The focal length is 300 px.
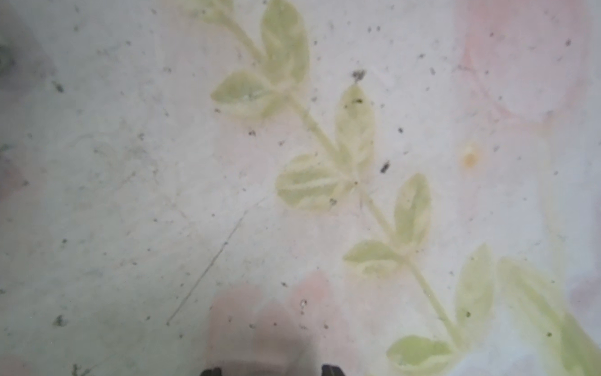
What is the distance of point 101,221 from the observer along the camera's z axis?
8.0 cm

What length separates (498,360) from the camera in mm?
120

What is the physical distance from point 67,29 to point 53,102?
0.060 feet

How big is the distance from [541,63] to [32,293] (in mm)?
177

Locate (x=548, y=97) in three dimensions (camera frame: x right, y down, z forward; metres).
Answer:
(0.088, -0.030, 0.120)

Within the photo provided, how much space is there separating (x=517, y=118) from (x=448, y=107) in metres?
0.028

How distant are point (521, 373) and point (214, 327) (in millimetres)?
122

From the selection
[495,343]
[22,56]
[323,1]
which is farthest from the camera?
[495,343]

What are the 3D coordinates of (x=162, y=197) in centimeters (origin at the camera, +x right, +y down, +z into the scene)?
(-4.0, 0.3, 8.4)

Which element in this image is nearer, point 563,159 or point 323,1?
point 323,1

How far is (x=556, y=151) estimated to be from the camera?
122mm

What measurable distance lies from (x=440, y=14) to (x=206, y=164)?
87mm

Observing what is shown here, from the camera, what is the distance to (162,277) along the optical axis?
0.085 metres

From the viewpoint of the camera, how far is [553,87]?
121 millimetres

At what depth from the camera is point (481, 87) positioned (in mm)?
112

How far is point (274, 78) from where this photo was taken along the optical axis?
93 mm

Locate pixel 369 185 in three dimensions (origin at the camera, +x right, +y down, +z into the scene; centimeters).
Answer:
(2.2, 0.0, 10.2)

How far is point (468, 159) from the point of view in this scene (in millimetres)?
112

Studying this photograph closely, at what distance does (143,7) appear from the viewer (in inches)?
3.23

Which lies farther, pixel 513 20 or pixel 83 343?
pixel 513 20

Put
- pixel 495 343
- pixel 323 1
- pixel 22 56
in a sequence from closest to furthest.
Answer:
pixel 22 56, pixel 323 1, pixel 495 343

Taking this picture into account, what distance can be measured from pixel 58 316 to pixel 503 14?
0.544ft

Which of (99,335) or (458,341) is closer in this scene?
(99,335)
